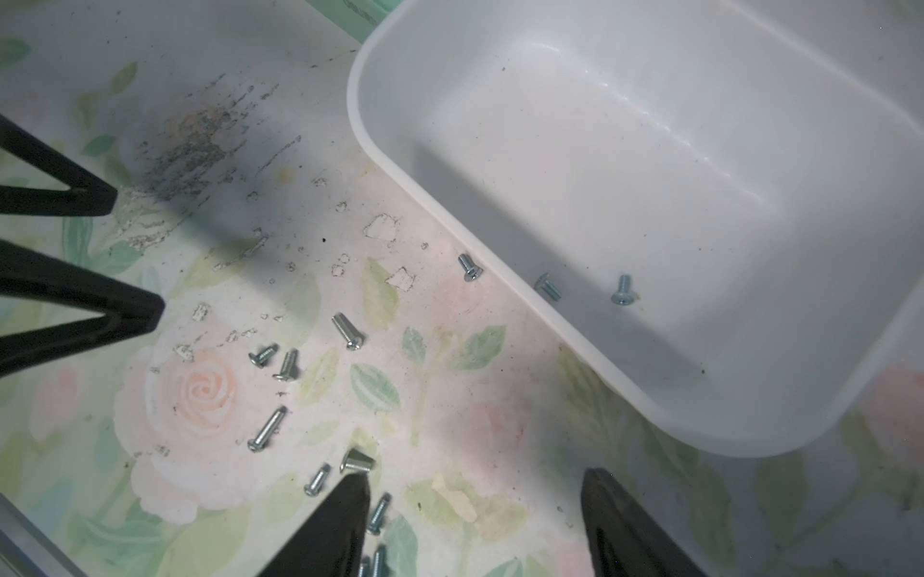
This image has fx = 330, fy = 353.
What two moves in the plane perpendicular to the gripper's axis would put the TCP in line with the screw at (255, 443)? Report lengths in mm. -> 121 to the left, 66 down
